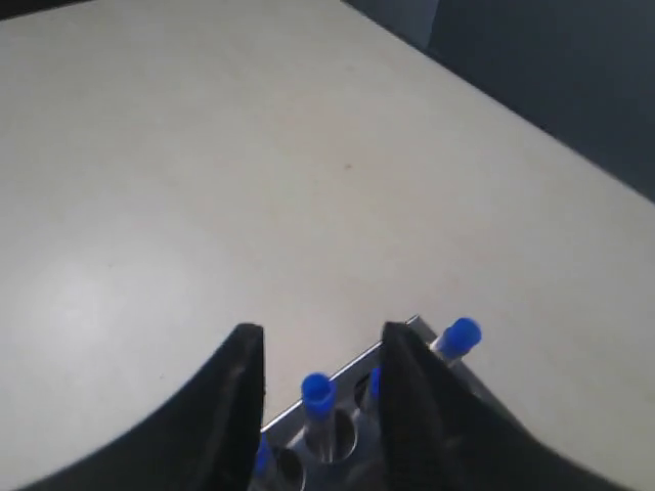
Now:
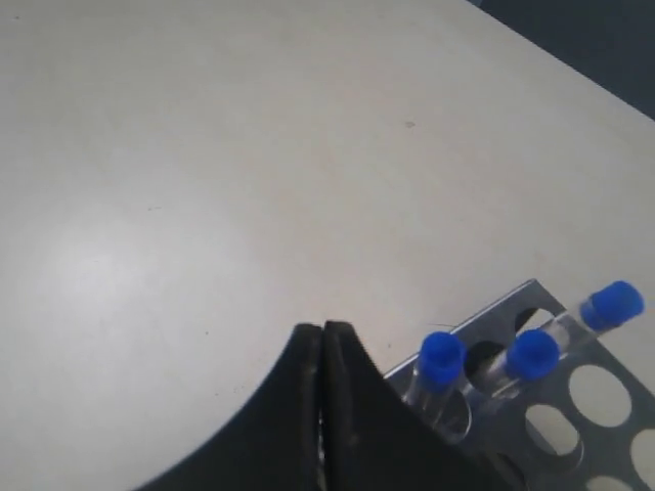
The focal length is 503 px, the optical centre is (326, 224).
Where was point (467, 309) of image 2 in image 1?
hidden
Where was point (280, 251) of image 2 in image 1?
[227, 295]
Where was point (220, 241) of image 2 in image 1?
[172, 291]
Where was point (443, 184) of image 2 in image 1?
[375, 222]
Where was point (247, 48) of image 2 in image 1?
[197, 105]
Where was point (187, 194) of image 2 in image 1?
[143, 249]
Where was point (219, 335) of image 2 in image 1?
[171, 377]
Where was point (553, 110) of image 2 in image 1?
[476, 145]
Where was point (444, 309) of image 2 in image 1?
[372, 337]
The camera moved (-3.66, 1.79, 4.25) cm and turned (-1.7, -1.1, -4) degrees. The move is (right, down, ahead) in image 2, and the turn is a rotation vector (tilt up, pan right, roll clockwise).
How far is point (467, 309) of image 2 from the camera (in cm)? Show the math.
In image 1: hidden, so can't triangulate
Depth ≈ 29.4 cm
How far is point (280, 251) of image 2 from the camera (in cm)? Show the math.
In image 1: (227, 295)
Lens distortion: small
Without the rotation = (227, 295) rotated by (1.7, 1.1, 4) degrees = (233, 273)
Parallax in x = 233 - 280 = -47 px
Pixels from centre = 233 - 326 = -93 px
Depth = (focal length × move right - pixels from centre × move ahead) / parallax = (503 × (-3.66) - (-93) × 4.25) / (-47) = (-1840.98 - (-395.25)) / (-47) = -1445.73 / (-47) = 30.8 cm
